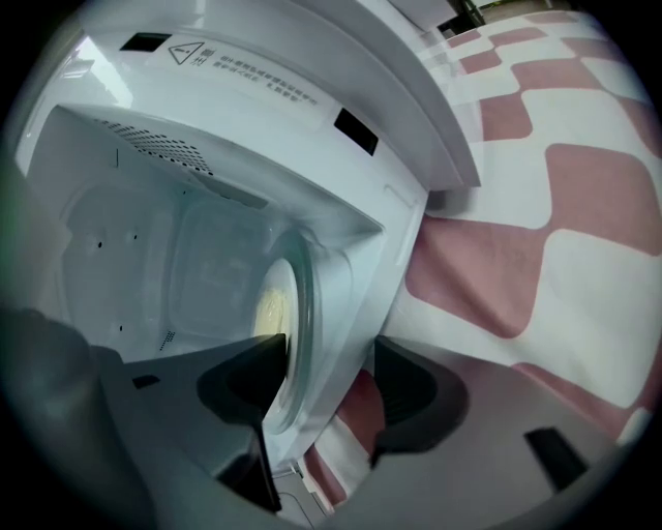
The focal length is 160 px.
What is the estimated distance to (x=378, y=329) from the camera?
0.318 ft

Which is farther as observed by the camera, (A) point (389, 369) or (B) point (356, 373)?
(B) point (356, 373)

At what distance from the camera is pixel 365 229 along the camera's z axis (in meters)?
0.084

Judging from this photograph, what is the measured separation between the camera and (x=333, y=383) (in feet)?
0.295

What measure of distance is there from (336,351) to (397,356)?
0.124ft

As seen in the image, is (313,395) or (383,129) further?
(313,395)

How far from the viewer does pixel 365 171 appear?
62mm

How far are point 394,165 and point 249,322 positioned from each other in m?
0.353

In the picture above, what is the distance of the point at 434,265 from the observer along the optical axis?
0.096 meters

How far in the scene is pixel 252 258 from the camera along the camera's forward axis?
0.283 metres

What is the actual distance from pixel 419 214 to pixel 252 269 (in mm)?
293

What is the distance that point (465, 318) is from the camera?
0.072m

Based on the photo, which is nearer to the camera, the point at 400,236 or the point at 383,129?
the point at 383,129

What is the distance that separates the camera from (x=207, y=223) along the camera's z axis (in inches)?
8.86

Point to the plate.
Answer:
(297, 305)

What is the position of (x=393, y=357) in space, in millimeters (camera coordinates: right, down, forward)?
(30, 48, 67)

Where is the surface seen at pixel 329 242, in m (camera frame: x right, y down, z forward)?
(-0.002, -0.014, 0.117)
